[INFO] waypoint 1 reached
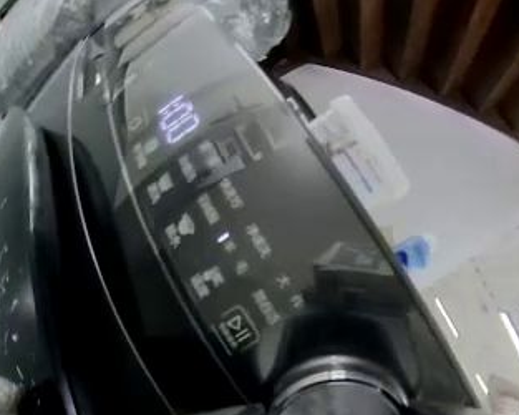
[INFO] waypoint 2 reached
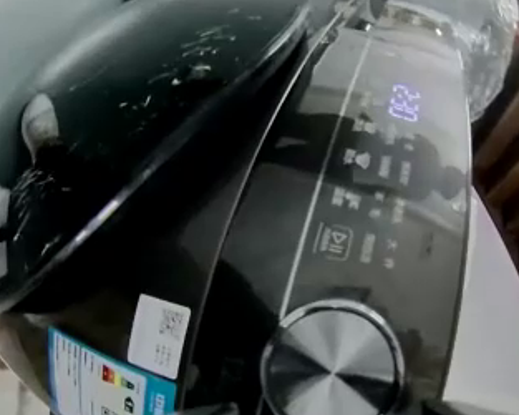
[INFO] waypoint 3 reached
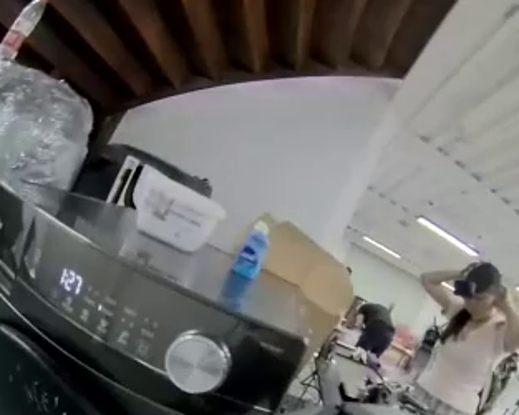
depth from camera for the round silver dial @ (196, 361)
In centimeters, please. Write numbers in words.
twenty-two centimetres

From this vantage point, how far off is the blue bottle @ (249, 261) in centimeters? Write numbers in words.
fifty-one centimetres

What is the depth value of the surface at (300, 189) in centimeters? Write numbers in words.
one hundred seventy-seven centimetres

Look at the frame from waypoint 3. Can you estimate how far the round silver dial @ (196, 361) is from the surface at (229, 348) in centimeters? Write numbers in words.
four centimetres

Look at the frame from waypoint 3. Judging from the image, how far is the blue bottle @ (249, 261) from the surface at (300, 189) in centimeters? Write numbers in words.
one hundred thirty-two centimetres

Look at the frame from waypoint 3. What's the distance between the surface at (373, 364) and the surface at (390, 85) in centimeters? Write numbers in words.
two hundred eleven centimetres

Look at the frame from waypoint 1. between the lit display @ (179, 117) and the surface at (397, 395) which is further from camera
the lit display @ (179, 117)

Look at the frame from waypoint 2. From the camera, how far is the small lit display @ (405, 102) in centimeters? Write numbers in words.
seventeen centimetres

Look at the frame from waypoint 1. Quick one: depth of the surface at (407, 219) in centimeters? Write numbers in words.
one hundred forty centimetres

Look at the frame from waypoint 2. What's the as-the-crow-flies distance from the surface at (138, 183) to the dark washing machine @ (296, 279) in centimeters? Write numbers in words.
nine centimetres

